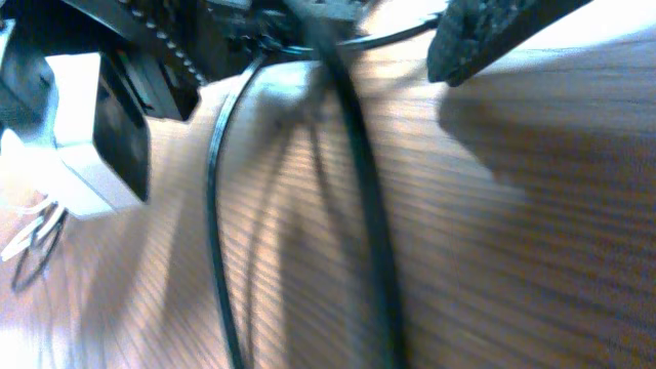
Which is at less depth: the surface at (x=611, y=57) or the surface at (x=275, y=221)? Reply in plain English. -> The surface at (x=611, y=57) and the surface at (x=275, y=221) differ in depth, and the closer of them is the surface at (x=611, y=57).
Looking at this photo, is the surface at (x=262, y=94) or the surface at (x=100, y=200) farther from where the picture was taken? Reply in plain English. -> Checking the surface at (x=262, y=94) against the surface at (x=100, y=200), the farther from the camera turns out to be the surface at (x=262, y=94).
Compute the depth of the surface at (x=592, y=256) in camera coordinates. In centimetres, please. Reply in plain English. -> Judging by eye, the surface at (x=592, y=256) is 6.3 cm from the camera.
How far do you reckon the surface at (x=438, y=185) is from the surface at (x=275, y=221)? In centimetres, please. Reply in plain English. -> The surface at (x=438, y=185) and the surface at (x=275, y=221) sit about 6.6 cm from each other.
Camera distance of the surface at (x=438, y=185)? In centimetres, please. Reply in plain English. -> Looking through the camera, the surface at (x=438, y=185) is about 9.1 cm away.
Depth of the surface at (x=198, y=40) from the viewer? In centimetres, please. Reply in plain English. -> Measured from the camera, the surface at (x=198, y=40) is 8.5 cm away.
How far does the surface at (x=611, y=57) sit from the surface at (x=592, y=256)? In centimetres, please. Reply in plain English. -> From the surface at (x=592, y=256) to the surface at (x=611, y=57) it is 4.7 cm.
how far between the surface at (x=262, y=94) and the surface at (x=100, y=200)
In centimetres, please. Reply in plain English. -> The Euclidean distance from the surface at (x=262, y=94) to the surface at (x=100, y=200) measures 10.5 cm.
